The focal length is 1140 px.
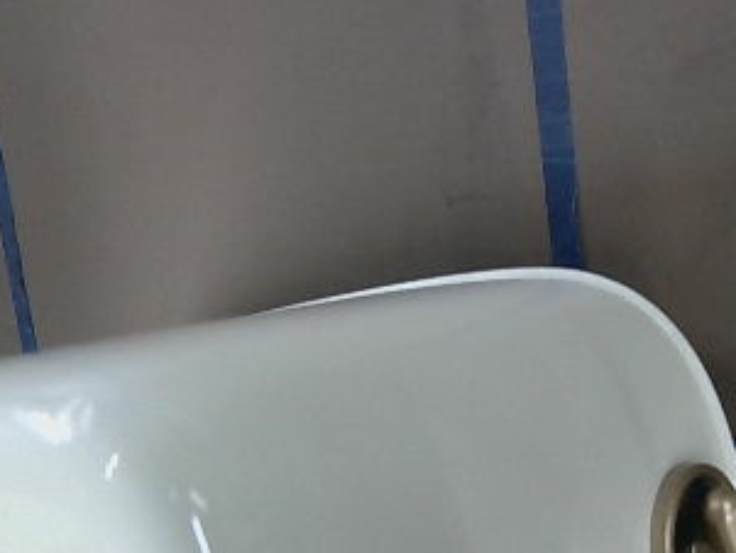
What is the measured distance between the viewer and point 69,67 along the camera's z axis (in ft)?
1.357

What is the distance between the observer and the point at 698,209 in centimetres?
27.0

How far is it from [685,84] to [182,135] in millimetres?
178

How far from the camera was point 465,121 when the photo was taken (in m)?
0.310

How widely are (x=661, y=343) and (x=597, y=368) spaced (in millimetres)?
28

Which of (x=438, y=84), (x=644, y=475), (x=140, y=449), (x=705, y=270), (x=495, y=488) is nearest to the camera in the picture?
(x=140, y=449)

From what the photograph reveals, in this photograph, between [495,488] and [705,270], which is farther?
[705,270]

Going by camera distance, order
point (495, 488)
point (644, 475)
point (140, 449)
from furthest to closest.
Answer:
point (644, 475), point (495, 488), point (140, 449)

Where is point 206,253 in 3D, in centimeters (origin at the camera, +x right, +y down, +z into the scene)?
(-5.2, -0.7, 38.7)

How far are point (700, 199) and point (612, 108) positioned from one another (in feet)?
0.106

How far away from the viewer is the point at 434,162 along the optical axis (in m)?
0.320

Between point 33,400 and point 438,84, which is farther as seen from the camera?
point 438,84

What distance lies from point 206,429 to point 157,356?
26mm

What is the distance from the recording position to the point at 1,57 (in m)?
0.438

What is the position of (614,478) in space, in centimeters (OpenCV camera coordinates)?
(4.8, 4.0, 21.9)

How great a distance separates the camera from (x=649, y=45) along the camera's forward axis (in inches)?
10.69

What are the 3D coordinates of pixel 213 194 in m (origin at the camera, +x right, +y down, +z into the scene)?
(-0.049, -0.026, 0.379)

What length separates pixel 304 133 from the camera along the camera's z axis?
13.74 inches

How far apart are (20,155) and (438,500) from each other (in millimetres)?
301

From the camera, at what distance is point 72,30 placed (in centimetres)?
40.9

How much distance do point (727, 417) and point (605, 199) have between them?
6.3 centimetres

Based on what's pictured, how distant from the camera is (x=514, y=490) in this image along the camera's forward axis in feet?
0.651
